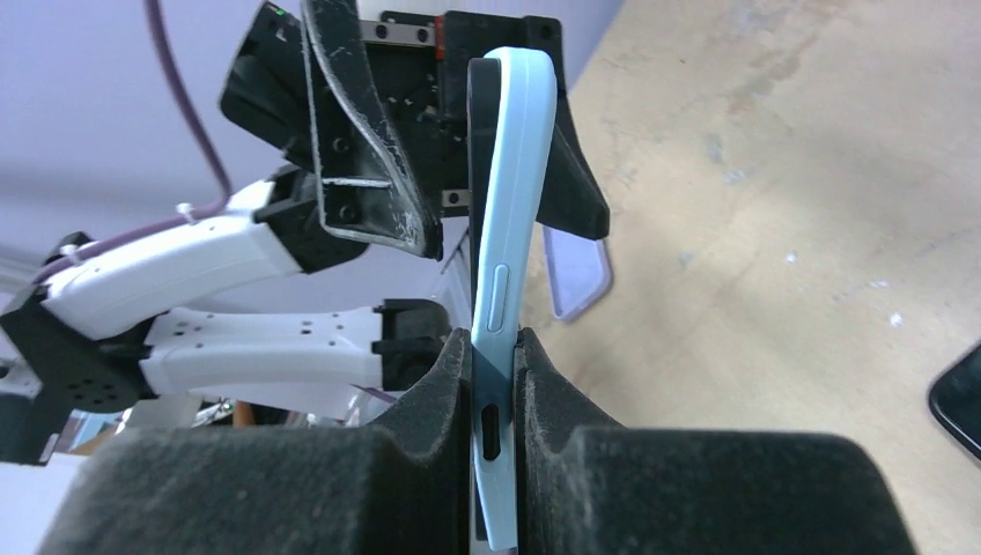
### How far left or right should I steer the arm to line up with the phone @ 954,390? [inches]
right by 7.9in

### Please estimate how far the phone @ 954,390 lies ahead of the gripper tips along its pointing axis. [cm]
1.8cm

